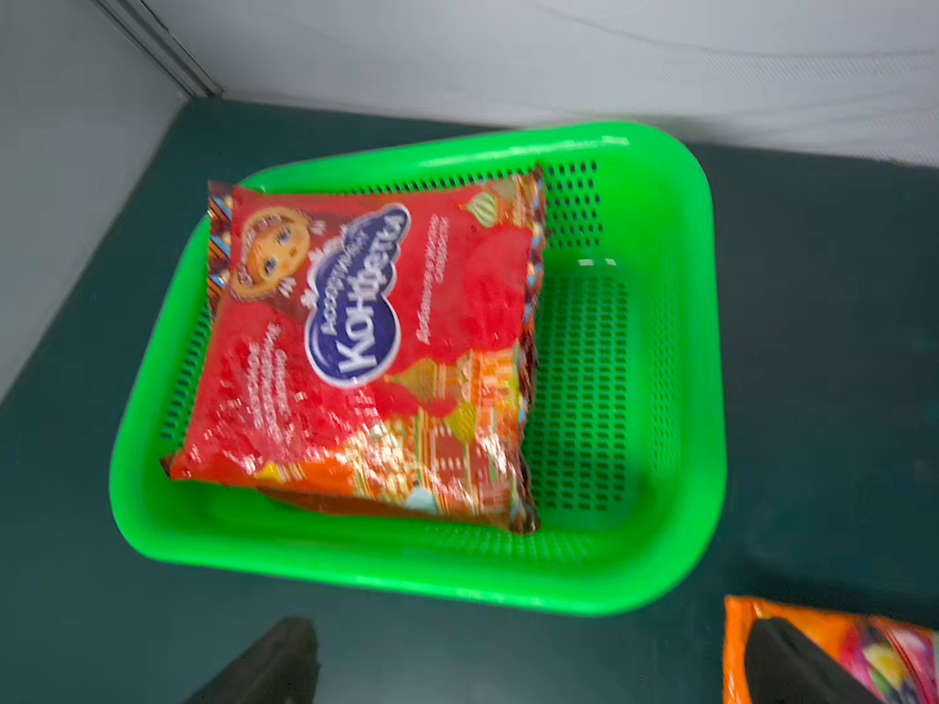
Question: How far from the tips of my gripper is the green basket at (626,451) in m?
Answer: Approximately 0.232 m.

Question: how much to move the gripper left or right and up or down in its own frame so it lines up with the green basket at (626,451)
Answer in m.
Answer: Right by 0.074 m and down by 0.085 m.

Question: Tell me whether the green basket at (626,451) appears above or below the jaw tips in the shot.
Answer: Above.

